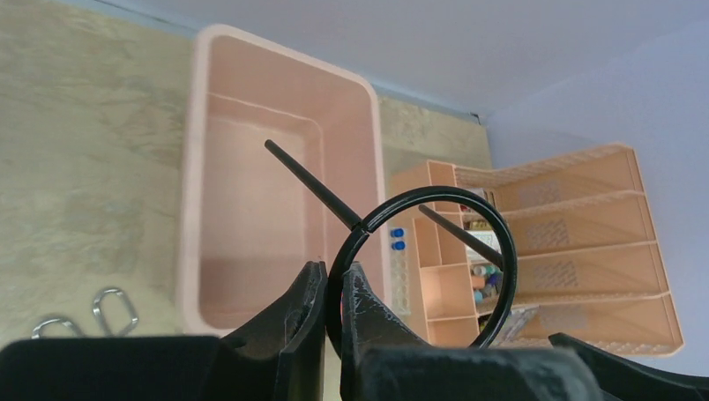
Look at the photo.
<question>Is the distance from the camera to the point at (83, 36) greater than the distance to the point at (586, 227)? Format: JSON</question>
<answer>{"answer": false}</answer>
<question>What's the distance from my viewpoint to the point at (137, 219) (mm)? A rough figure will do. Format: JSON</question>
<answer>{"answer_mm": 407}</answer>
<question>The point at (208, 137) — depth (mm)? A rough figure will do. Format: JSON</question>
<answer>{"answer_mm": 472}</answer>
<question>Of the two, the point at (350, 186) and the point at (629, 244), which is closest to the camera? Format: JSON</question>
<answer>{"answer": "point at (350, 186)"}</answer>
